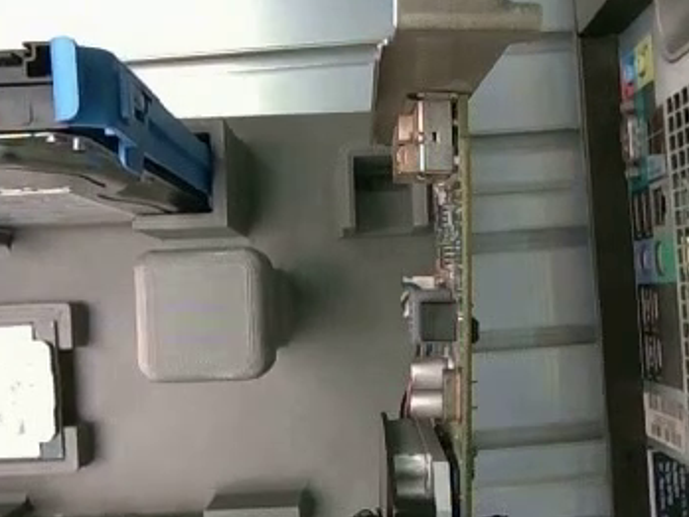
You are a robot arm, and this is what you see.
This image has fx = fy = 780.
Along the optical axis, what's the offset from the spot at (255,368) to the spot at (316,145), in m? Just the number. 0.141
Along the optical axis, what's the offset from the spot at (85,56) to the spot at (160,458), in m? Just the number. 0.152
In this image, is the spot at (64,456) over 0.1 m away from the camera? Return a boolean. true
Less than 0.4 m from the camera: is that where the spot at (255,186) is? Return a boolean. true
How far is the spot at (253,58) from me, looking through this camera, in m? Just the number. 0.320
